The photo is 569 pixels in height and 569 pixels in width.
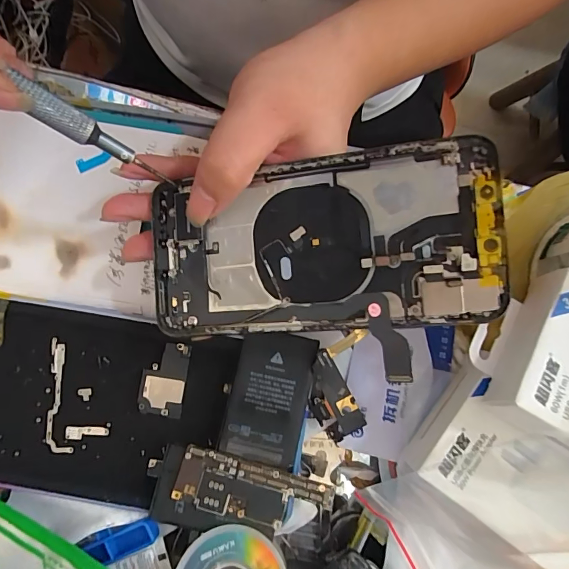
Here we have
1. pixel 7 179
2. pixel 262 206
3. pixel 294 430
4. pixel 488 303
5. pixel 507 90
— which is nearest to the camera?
pixel 488 303

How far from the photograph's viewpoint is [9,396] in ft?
0.729

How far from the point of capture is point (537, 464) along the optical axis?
0.598ft

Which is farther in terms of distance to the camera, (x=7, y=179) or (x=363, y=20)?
(x=7, y=179)

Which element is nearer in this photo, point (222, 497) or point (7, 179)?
point (222, 497)

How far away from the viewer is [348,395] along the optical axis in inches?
8.58

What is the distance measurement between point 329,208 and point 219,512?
15.8 centimetres

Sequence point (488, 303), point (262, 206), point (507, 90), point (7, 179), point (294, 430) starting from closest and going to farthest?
1. point (488, 303)
2. point (262, 206)
3. point (294, 430)
4. point (7, 179)
5. point (507, 90)

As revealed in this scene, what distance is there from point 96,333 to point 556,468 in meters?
0.240

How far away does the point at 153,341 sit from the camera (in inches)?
8.92

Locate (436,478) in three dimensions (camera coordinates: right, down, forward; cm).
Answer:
(7.0, 8.9, 18.4)

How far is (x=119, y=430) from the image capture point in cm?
22.1

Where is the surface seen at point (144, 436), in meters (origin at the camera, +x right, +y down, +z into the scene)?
(-0.077, 0.083, 0.220)

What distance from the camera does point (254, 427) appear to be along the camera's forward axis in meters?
0.209

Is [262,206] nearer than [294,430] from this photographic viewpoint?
Yes

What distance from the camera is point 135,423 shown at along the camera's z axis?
0.221 m

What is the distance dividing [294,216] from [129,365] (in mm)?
126

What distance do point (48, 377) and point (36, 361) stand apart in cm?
1.2

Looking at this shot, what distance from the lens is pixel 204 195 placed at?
181mm

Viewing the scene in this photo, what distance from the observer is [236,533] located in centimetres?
19.7

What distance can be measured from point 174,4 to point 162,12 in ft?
0.082

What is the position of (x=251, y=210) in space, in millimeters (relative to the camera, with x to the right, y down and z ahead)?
(-16, -35, 192)

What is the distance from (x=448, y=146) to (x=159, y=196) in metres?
0.135
